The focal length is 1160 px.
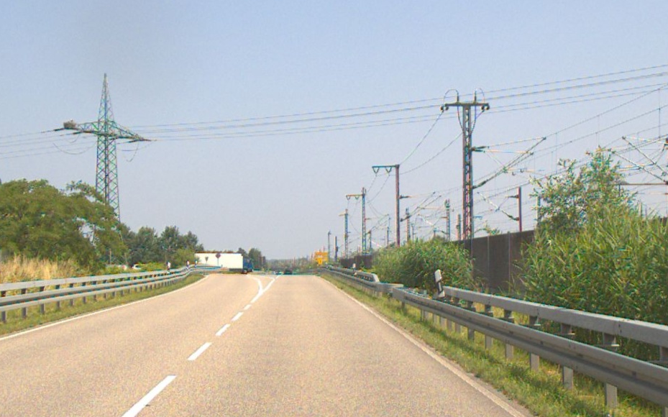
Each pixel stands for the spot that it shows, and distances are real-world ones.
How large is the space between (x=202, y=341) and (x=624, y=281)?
26.4 ft

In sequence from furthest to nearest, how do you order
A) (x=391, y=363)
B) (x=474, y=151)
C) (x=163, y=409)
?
(x=474, y=151), (x=391, y=363), (x=163, y=409)

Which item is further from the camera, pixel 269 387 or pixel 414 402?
pixel 269 387

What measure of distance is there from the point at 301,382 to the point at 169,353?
4871 mm

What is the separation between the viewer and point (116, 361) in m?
17.2

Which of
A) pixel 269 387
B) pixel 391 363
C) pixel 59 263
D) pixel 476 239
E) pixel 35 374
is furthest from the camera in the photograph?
pixel 476 239

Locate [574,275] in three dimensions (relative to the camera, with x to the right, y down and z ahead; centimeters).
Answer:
(408, 108, 1969)

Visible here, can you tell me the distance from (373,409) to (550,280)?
10726mm

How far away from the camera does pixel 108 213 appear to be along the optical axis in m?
45.8

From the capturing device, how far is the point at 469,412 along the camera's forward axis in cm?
1181

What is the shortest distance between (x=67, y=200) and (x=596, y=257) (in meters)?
30.9

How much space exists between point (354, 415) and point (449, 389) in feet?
9.06

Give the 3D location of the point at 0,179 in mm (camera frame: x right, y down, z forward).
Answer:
(-13842, -1141, 48155)

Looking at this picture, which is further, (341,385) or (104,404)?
(341,385)

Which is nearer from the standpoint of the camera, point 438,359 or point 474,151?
point 438,359

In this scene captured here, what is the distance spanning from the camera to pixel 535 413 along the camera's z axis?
11736 mm

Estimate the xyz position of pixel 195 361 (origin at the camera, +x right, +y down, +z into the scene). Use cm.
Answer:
(-207, 218, 1730)

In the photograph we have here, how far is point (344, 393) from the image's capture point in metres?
13.3

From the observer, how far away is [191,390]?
13447 millimetres

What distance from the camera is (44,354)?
717 inches

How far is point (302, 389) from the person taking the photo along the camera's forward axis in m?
13.6

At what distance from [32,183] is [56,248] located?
106 inches

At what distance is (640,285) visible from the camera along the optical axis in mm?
16067
